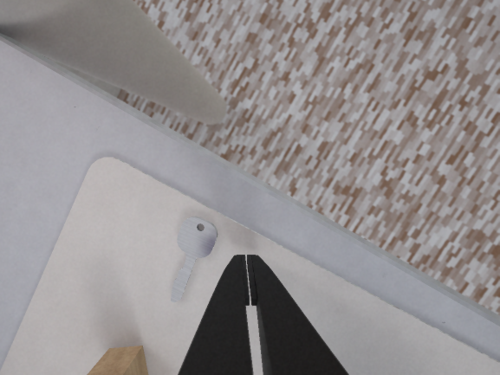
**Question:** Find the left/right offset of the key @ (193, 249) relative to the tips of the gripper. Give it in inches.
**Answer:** 1.1 in left

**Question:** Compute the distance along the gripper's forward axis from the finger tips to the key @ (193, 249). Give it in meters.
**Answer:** ~0.006 m

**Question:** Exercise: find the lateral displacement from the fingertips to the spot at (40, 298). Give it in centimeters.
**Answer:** 12.0 cm left

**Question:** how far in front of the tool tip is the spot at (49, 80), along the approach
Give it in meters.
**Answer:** ~0.050 m

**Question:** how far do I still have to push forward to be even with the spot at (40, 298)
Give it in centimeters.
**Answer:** ~1.2 cm

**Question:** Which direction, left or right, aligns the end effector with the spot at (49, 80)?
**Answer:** left

